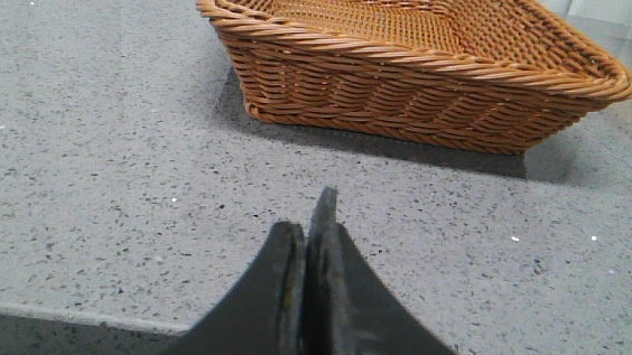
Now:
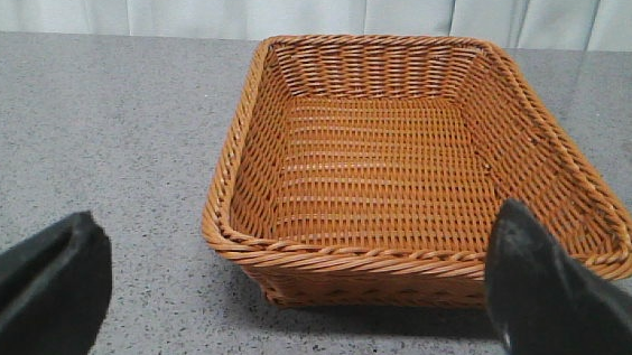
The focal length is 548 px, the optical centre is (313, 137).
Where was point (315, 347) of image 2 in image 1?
[298, 152]
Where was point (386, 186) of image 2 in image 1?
hidden
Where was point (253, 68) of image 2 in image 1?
out of view
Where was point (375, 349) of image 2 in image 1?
[359, 162]
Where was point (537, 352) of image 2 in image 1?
on the gripper
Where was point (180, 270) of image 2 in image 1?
[160, 84]
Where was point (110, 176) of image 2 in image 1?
[88, 13]
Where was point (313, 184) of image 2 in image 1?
hidden
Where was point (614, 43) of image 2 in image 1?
[594, 10]
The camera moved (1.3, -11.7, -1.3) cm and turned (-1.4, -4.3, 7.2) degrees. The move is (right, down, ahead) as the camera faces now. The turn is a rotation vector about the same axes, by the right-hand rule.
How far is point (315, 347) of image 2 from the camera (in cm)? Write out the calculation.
In image 1: (298, 152)
Lens distortion: small
Without the rotation = (298, 152) rotated by (1.4, 4.3, -7.2) degrees = (340, 138)
Disparity in y = 138 - 347 = -209 px
Pixels from centre = 138 - 137 = 1 px
Depth = (focal length * move down - pixels from centre * move ahead) / disparity = (548 * (-11.7) - 1 * (-1.3)) / (-209) = (-6411.6 - (-1.3)) / (-209) = -6410.3 / (-209) = 30.7 cm
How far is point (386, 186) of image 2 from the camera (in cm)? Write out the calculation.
In image 1: hidden, so can't triangulate
Estimated depth ~ 43.2 cm
